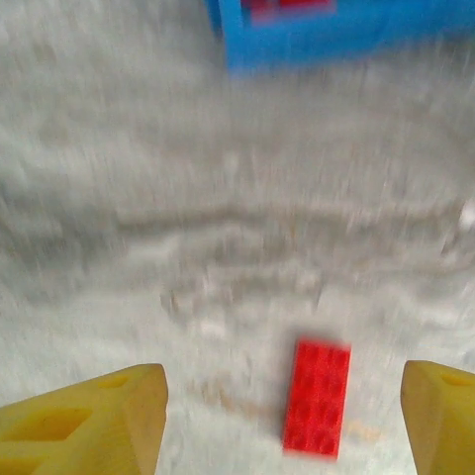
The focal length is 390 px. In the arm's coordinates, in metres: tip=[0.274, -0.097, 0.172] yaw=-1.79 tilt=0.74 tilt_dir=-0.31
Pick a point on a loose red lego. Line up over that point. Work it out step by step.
Loose red lego: pixel (318, 398)
Where the gripper would land: (262, 365)
Error right in the picture: about 0.032 m
Error up in the picture: about -0.018 m
Picture right, in the arm's axes = (cos(yaw), sin(yaw)) = (cos(-1.79), sin(-1.79)) = (-0.217, -0.976)
Picture up, in the arm's axes = (-sin(yaw), cos(yaw)) = (0.976, -0.217)
Move = error right * picture right + error up * picture up = 0.032 * (-0.217, -0.976) + (-0.018) * (0.976, -0.217) = (-0.025, -0.027) m
Target = tip + move = (0.274, -0.097) + (-0.025, -0.027) = (0.249, -0.124) m
Length of the move = sqrt((-0.025)^2 + (-0.027)^2) = 0.037 m
Lined up already (within 0.02 m)? 0.037 >= 0.02, so no
